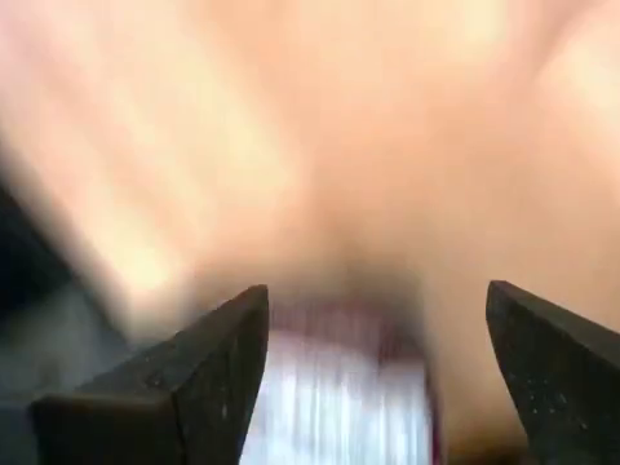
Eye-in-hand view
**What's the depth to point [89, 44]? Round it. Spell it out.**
twenty-seven centimetres

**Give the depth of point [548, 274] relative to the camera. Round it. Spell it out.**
twenty-three centimetres

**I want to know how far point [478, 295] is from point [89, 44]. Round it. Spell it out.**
twenty-nine centimetres

